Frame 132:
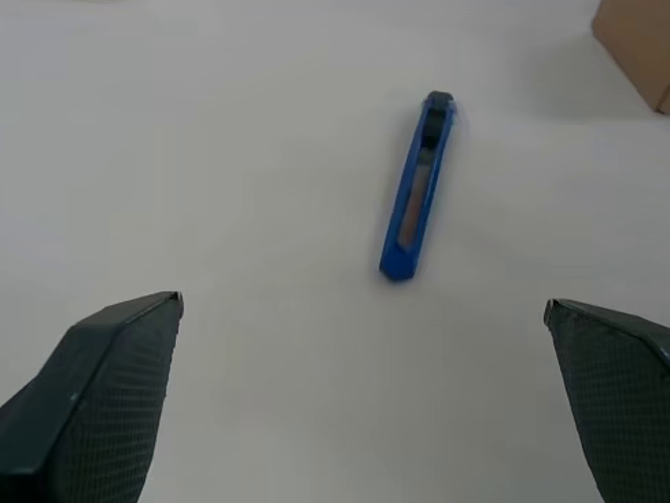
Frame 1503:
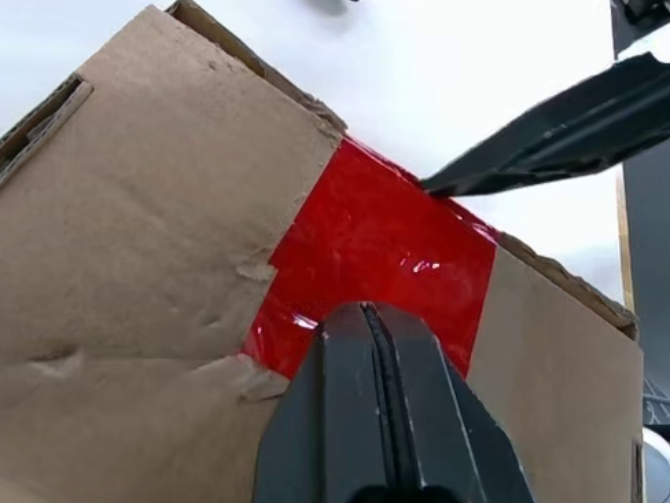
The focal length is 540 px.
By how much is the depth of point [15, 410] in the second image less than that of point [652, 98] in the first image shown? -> 21.9 cm
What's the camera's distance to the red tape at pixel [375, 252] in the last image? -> roughly 11.8 cm
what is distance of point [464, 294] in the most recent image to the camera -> roughly 12.3 cm
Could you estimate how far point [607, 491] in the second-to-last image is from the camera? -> roughly 7.9 cm
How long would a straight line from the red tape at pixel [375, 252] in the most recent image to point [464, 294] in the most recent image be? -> roughly 2.3 cm
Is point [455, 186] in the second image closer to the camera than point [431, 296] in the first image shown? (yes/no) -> yes
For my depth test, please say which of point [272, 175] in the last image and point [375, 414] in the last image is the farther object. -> point [272, 175] in the last image
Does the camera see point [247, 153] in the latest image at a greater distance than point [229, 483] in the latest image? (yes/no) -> yes
